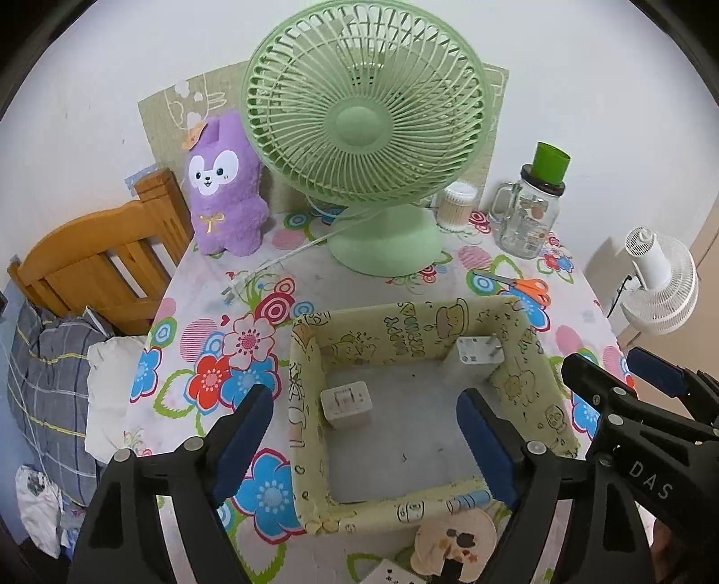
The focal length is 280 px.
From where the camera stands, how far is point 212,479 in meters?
0.060

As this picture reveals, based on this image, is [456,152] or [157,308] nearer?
[456,152]

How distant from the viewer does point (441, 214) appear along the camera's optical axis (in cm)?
41.9

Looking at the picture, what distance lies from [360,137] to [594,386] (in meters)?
0.221

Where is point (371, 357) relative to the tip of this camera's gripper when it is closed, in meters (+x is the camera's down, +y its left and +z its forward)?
(0.006, -0.008, 0.124)

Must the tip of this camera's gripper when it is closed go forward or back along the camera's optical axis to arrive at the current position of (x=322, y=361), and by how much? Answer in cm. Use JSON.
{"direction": "forward", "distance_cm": 11.9}

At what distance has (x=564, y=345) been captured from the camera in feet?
0.972

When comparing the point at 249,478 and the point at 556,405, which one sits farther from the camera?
the point at 249,478

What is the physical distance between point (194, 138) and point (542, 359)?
50.4 cm

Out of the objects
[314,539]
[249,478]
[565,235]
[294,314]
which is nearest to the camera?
[314,539]

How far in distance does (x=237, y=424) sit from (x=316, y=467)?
4.17 inches

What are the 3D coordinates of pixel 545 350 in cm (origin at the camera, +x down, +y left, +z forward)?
(4.6, -23.2, 29.4)

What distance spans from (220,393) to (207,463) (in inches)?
9.31

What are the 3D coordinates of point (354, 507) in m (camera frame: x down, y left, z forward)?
(0.134, 0.006, 0.157)

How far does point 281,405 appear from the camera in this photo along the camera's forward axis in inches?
10.36

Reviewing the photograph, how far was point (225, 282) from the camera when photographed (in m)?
0.365

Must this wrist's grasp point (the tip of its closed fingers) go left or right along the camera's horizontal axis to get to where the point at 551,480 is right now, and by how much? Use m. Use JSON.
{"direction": "right", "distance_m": 0.054}

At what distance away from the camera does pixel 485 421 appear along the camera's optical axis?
0.088 metres

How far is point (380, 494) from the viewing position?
0.679ft

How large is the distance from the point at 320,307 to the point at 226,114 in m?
0.329

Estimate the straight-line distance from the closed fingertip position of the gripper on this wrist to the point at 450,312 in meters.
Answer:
0.123

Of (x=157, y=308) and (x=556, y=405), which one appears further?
(x=157, y=308)

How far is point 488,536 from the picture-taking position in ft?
0.542

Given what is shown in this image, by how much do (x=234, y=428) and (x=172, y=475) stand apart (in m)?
0.029

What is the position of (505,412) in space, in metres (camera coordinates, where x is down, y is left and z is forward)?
(0.094, -0.137, 0.228)

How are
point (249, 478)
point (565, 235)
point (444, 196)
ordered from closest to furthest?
1. point (249, 478)
2. point (444, 196)
3. point (565, 235)

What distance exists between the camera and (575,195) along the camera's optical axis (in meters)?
0.436
